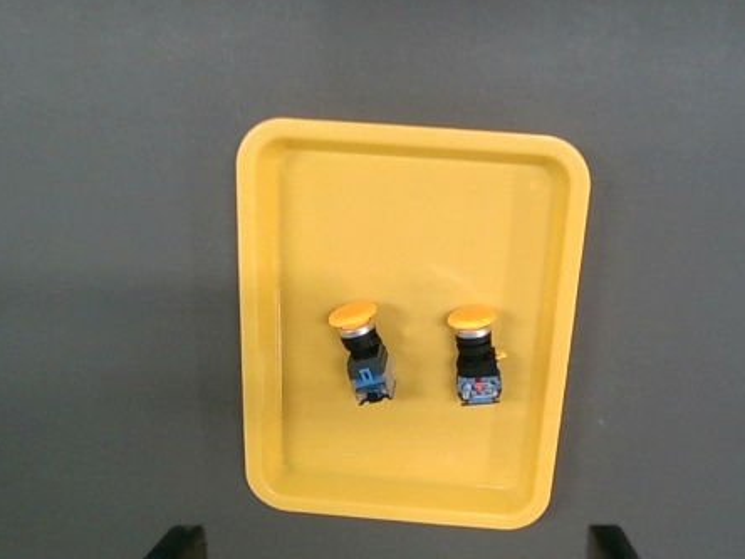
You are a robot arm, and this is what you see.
Prompt: Can you tell me if the yellow tray seen at <416, 220> is too wide for a gripper that opens to 0.1m? Format: JSON
Response: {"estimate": true}

Prompt: With the yellow button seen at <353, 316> as the reference, is the yellow tray seen at <416, 220> down or up on screen? Format: JSON
Response: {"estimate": "up"}

